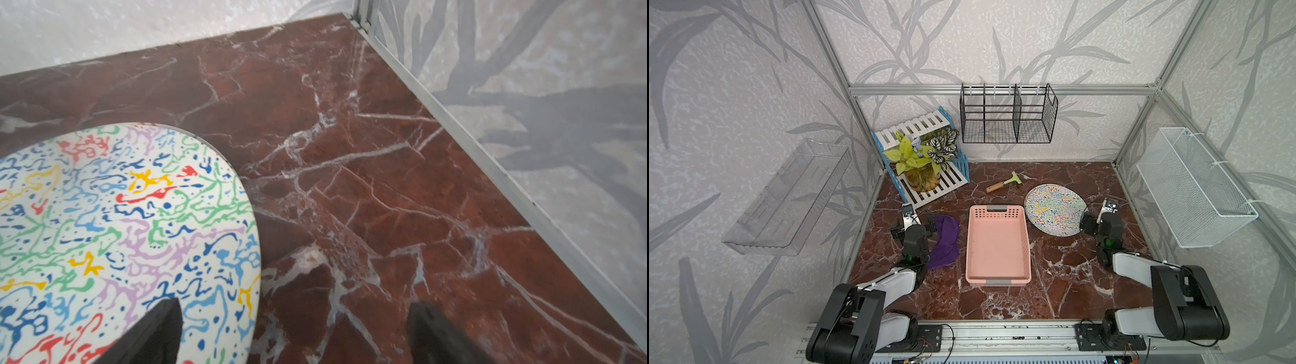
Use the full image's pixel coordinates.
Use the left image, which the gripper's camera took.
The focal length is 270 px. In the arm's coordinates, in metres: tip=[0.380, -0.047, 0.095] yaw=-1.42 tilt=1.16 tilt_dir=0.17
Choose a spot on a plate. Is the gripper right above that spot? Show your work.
Plate: at (87, 241)
Spot straight below the gripper: (301, 347)
Gap right in the image ≈ -0.140 m
Gap up in the image ≈ 0.051 m
Image right, in the arm's axes = (cos(yaw), sin(yaw)) = (cos(-1.42), sin(-1.42)) = (0.150, -0.989)
Image up, in the arm's axes = (-sin(yaw), cos(yaw)) = (0.989, 0.150)
Move = gap right × image right + gap up × image up = -0.140 × (0.150, -0.989) + 0.051 × (0.989, 0.150) = (0.029, 0.146) m
Goal = tip + move = (0.380, -0.047) + (0.029, 0.146) = (0.409, 0.099) m
Length of the move = √(0.029² + 0.146²) = 0.149 m
Lined up (within 0.02 m)? 0.149 ≥ 0.02, so no
